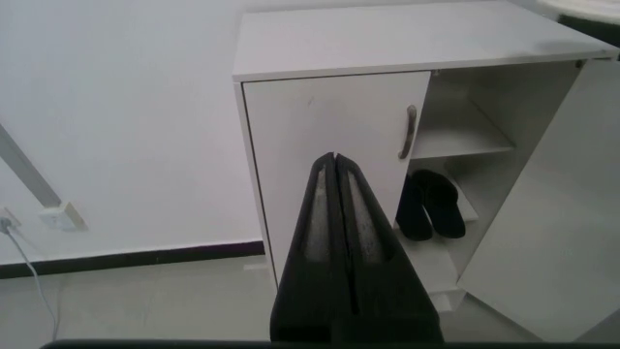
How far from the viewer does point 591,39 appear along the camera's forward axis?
0.424m

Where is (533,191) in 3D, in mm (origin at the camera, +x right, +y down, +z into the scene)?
(396, 22, 561)

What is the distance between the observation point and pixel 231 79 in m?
0.643

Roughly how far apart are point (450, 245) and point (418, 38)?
611 millimetres

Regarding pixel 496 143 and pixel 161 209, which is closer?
pixel 496 143

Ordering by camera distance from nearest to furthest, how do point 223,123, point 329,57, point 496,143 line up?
1. point 329,57
2. point 496,143
3. point 223,123

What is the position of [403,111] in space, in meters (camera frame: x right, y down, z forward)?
(0.125, -0.088, 0.422)

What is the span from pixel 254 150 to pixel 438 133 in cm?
37.3

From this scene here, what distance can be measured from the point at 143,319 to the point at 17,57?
696mm

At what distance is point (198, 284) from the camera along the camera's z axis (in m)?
0.966

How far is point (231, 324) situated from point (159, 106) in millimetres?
606

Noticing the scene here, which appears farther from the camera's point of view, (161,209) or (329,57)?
(161,209)

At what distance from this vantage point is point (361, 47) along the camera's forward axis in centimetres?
40.8

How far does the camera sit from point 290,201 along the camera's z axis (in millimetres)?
505

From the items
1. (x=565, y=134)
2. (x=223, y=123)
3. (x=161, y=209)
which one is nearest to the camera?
(x=565, y=134)

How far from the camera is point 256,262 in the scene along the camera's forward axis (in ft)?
3.339

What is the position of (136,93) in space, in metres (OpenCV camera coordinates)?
(-0.347, -0.172, 0.644)

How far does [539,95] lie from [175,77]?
649 millimetres

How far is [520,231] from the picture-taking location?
61.6cm

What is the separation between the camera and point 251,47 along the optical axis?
416 millimetres

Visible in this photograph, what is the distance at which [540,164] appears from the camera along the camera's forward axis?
53.1 centimetres

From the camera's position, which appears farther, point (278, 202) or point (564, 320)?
point (564, 320)

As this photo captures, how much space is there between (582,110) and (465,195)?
34.4 centimetres
